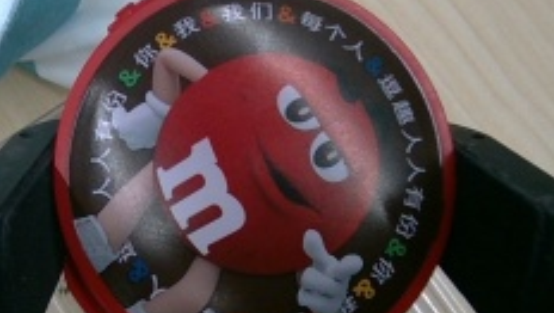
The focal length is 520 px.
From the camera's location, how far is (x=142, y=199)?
77 mm

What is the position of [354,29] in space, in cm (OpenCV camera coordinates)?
(1.2, -2.0, 8.2)

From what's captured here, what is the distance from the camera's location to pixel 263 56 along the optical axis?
0.261 ft

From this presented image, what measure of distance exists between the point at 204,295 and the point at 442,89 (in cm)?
21.0

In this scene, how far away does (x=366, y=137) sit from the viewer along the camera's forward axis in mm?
83

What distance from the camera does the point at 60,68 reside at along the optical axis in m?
0.207

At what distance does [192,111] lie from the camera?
0.255ft

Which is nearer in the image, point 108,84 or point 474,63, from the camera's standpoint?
point 108,84

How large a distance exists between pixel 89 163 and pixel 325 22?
0.139 feet

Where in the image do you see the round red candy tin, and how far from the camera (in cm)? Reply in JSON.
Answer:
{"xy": [251, 175], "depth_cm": 7.9}

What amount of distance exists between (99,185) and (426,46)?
0.217m

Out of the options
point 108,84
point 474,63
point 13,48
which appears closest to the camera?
point 108,84

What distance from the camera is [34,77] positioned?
215 millimetres

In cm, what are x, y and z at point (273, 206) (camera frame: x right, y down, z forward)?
(-0.1, 0.7, 8.0)

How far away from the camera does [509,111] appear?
0.881ft

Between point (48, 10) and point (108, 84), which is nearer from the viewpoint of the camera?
point (108, 84)

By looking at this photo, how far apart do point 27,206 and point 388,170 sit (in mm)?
53

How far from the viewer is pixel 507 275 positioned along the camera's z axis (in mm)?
81
